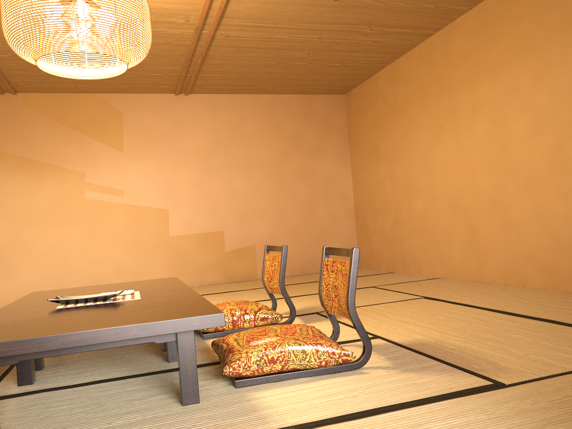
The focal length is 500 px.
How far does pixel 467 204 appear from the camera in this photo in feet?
15.5

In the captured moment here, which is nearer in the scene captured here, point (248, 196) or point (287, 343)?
point (287, 343)

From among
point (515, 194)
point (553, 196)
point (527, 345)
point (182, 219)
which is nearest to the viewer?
point (527, 345)

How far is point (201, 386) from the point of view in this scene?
2.15 m

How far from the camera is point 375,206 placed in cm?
649

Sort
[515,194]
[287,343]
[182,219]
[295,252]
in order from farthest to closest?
[295,252] → [182,219] → [515,194] → [287,343]

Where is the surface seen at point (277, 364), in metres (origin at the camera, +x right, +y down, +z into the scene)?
(-0.04, 0.60, 2.12)

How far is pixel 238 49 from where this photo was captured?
5024 millimetres

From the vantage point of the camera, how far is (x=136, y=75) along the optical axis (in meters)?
5.56

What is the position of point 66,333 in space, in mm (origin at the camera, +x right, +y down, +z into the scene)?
(-759, 378, 1714)

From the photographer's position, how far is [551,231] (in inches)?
151

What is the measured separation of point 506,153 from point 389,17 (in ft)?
5.32

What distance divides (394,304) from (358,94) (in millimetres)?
3727

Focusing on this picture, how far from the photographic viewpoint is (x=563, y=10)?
3575 mm

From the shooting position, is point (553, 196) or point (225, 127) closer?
point (553, 196)

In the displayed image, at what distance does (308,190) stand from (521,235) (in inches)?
129

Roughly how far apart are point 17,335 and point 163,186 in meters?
4.67

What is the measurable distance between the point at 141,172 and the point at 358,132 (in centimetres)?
293

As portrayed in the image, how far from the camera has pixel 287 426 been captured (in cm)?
164

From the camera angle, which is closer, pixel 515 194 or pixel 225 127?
pixel 515 194

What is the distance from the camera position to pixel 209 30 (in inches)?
175

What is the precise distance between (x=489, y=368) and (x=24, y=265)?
17.7 feet

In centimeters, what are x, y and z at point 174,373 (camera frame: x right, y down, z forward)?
(-54, 72, 240)
